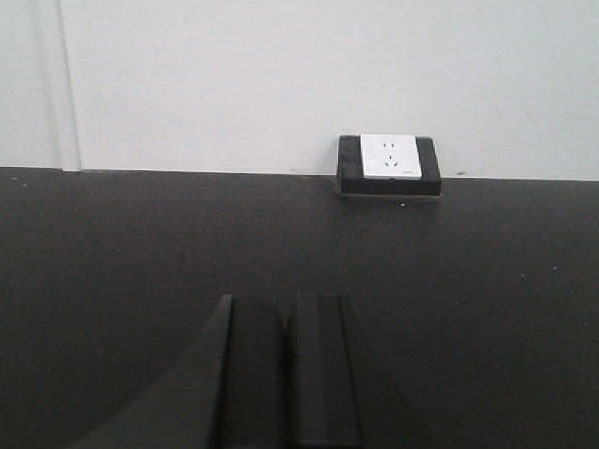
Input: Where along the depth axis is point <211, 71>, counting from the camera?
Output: 29.2 inches
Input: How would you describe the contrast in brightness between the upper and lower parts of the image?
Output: The upper part is bright, whereas the lower part is very dark with little visible detail.
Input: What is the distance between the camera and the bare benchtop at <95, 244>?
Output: 22.1 inches
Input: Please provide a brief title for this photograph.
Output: Dark Surface Against a White Wall
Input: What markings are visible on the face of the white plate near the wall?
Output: The white plate bears several small dark slots, resembling those of a power socket.
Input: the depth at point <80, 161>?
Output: 31.3 inches
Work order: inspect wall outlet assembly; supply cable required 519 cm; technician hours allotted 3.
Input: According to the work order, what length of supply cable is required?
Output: 519 cm
